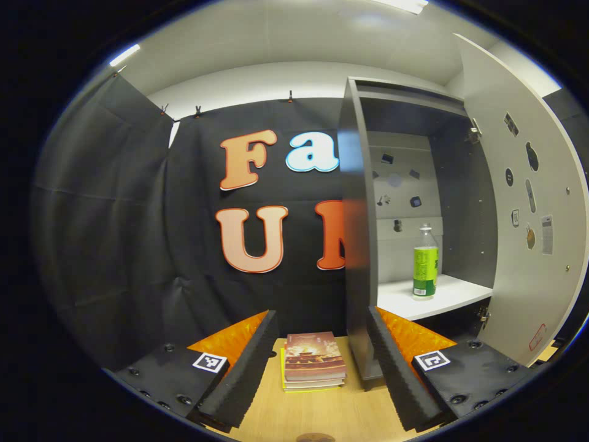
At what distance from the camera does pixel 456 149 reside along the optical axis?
0.426 m

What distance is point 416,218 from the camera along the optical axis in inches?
22.08

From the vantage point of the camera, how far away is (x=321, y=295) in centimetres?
73.0

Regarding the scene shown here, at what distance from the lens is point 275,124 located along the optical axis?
81.3 cm

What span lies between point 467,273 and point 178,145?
4.385ft

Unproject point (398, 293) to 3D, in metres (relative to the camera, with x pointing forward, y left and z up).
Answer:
(0.444, -0.276, -0.228)

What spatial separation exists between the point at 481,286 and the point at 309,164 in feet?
2.569

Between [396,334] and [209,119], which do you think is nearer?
[396,334]

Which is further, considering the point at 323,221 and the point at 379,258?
the point at 323,221

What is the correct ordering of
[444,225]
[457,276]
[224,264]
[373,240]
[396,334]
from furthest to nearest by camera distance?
[224,264] > [444,225] > [457,276] > [373,240] > [396,334]

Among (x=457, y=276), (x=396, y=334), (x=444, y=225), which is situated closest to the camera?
(x=396, y=334)

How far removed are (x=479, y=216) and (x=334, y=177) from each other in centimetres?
54.9

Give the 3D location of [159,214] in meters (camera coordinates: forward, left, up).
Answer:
(0.712, 0.600, 0.032)

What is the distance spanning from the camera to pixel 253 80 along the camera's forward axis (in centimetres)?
99.2

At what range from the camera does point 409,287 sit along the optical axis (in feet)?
1.565

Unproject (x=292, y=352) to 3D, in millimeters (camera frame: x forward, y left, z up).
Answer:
(491, 25, -472)

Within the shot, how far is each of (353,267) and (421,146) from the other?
0.584 m

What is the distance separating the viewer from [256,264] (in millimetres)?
749

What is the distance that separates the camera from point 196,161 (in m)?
0.820

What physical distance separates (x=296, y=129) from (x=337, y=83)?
24.87 inches

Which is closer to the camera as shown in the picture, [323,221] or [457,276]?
[457,276]

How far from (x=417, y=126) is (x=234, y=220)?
796 millimetres

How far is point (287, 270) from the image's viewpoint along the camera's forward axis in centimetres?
73.8
